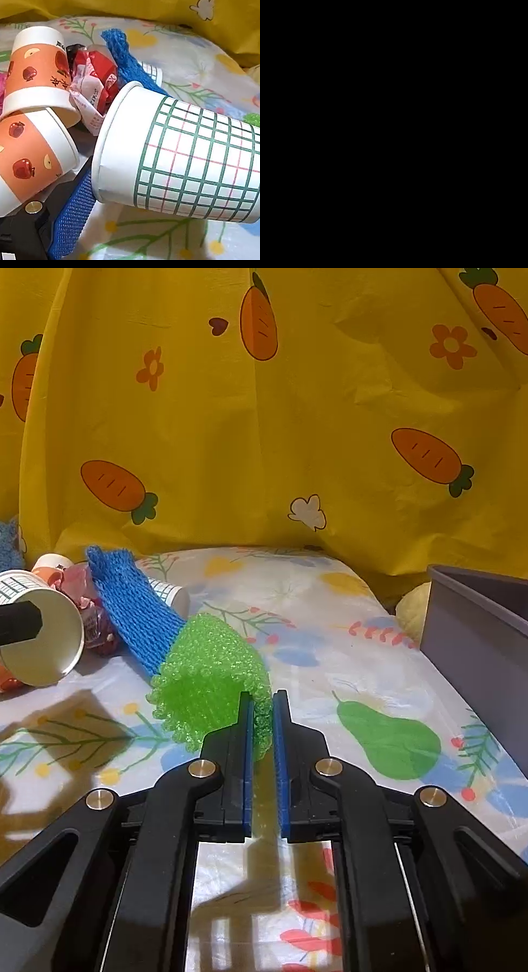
Input: Can you tell how far the green grid at (188, 156) is from the camera?
Output: ~3.7 in
Input: In this picture, how far from the camera is point (122, 98)?
Output: ~4.1 in
Input: Which of these is closer to the viewer: point (86, 97) or point (192, 13)?
Output: point (86, 97)
Input: Need depth of point (179, 254) from the camera.
Output: ~6.8 in
